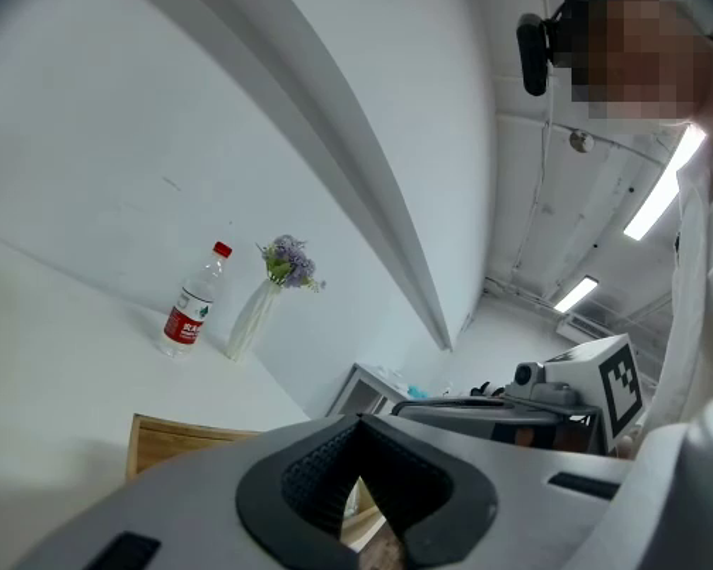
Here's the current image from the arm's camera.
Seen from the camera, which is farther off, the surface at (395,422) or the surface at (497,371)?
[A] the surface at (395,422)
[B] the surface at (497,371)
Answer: B
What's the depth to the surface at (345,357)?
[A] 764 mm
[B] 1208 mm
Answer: B
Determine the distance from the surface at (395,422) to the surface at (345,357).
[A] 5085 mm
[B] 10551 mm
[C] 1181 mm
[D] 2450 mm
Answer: C
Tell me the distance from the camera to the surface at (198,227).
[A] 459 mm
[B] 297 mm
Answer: A
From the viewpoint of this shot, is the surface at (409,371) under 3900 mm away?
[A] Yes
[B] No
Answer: A
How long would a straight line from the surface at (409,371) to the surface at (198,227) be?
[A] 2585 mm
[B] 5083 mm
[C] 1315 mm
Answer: A
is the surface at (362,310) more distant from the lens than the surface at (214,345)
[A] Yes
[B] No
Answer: A
